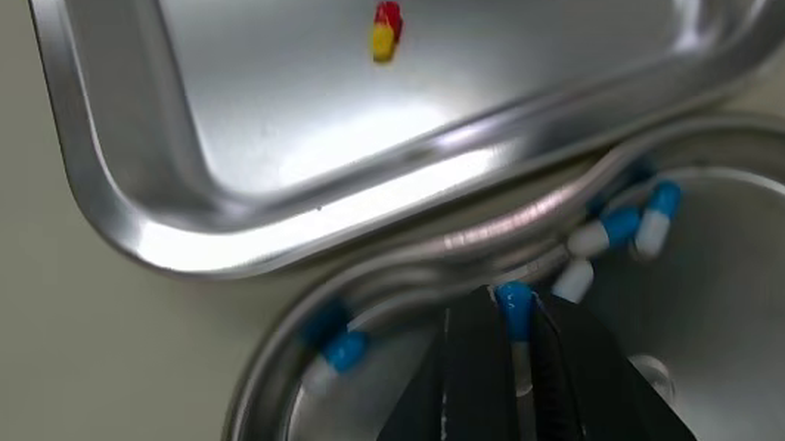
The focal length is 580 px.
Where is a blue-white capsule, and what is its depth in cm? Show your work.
Pixel: (666, 198)
Endpoints: (642, 258), (670, 182)
Size in the image = sqrt((670 - 642)^2 + (258 - 182)^2) = 81 px
True size ≈ 2.2 cm
Depth = focal length * true size / size in the image = 580 * 2.2 / 81 = 15.8 cm
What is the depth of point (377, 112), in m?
0.176
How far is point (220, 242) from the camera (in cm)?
14.1
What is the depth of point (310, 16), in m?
0.186
